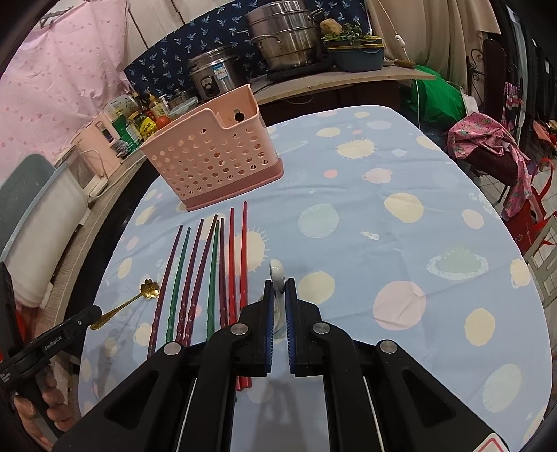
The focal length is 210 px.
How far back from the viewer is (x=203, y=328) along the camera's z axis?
0.205 metres

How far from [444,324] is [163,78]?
152.7 cm

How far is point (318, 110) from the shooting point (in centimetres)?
71.7

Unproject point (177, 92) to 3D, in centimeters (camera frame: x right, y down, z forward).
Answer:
(-57.5, -79.7, 92.2)

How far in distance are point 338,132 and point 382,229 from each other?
0.796 ft

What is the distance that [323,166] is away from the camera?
0.307 m

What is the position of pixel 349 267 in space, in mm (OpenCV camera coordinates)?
(66, 32, 195)

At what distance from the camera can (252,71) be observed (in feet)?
3.195

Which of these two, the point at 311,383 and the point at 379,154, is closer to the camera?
the point at 311,383

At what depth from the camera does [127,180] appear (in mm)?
495

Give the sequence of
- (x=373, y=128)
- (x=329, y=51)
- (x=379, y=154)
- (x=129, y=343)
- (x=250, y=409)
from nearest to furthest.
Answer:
(x=250, y=409) → (x=129, y=343) → (x=379, y=154) → (x=373, y=128) → (x=329, y=51)

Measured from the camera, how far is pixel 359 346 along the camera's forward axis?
0.223 ft

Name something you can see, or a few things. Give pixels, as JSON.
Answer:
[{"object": "white ceramic soup spoon", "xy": [277, 269]}]

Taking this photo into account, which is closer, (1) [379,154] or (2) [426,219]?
(2) [426,219]

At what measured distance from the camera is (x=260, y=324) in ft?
0.263

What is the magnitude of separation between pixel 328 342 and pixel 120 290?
375mm

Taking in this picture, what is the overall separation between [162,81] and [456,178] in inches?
57.63

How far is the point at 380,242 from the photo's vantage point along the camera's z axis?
19.9 centimetres
